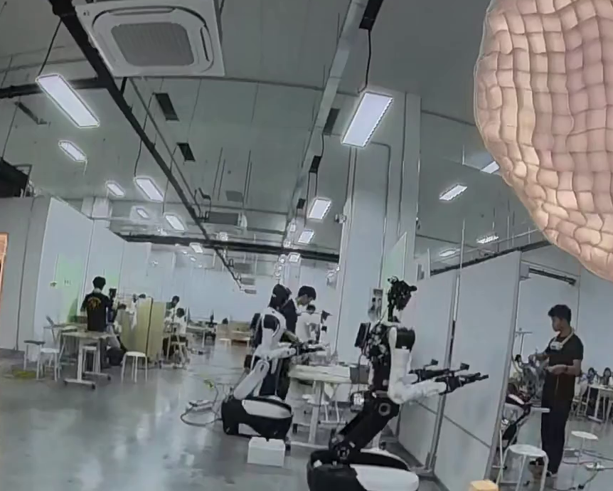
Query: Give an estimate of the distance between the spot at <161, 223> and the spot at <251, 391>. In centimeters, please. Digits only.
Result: 420
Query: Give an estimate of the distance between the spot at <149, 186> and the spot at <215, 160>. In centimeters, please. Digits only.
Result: 129
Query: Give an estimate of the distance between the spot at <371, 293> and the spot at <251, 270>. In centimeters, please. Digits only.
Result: 216
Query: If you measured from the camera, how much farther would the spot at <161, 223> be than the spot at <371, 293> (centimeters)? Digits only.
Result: 128
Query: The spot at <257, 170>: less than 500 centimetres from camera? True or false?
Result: False.
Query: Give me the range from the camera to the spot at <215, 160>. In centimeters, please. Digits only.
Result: 735
